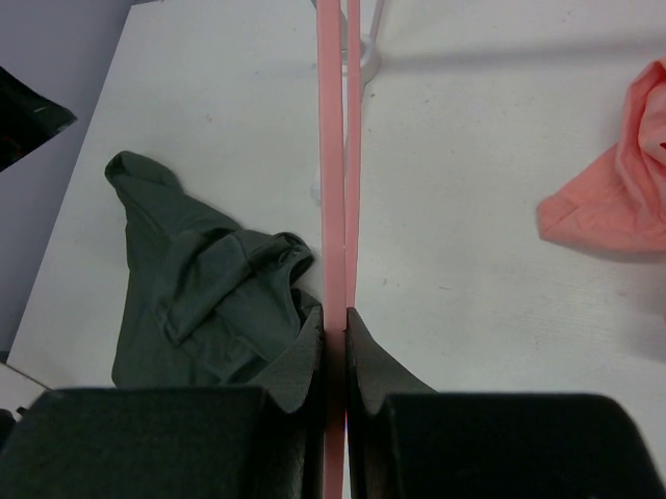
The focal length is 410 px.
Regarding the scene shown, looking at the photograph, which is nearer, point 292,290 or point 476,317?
point 476,317

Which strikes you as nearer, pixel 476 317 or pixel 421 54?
pixel 476 317

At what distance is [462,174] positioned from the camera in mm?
432

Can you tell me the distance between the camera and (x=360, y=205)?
0.474m

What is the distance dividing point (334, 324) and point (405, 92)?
431mm

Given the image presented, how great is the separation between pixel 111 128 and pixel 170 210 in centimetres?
28.0

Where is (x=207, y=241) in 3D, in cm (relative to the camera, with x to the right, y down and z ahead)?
(-17.1, -1.8, 52.4)

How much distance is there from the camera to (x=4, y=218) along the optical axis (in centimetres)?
69.9

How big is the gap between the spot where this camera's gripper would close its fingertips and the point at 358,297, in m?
0.302

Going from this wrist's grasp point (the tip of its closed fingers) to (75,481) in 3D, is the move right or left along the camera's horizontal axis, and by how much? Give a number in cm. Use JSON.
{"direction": "left", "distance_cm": 1.8}

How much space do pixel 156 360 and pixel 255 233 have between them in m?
0.214

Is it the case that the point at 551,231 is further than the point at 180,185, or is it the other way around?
the point at 180,185

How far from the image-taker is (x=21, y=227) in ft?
2.370

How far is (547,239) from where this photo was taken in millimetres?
380

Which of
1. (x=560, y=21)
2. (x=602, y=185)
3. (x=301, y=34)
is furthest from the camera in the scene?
(x=301, y=34)

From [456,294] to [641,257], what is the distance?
160mm

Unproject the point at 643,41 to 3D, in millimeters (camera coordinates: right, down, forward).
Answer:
(288, -205, 386)

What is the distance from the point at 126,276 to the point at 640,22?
2.303ft

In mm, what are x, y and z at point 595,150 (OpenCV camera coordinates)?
(240, -100, 382)

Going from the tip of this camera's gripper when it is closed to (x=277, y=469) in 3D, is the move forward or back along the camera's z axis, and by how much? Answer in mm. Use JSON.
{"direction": "back", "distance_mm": 100}

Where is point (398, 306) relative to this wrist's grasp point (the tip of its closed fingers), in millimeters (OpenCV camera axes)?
(61, 34, 279)

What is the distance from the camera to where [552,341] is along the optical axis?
1.186 ft

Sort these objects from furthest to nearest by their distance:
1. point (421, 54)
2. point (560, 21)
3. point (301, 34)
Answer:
point (301, 34) > point (421, 54) > point (560, 21)

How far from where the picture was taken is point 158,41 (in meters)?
0.722

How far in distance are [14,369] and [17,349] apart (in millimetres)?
35

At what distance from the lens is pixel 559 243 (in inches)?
14.83

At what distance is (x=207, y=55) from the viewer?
25.81 inches
